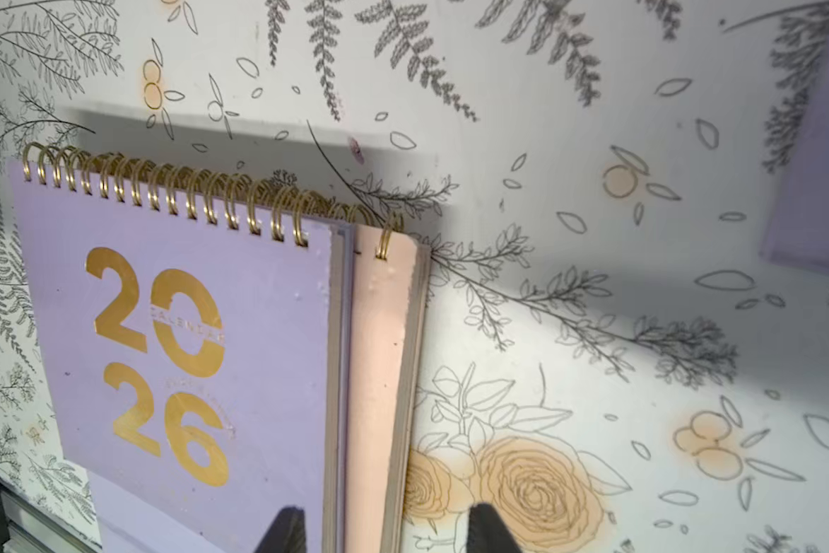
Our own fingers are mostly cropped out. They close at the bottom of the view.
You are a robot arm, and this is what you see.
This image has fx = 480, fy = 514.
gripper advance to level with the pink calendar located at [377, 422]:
4.9 cm
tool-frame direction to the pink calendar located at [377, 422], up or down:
down
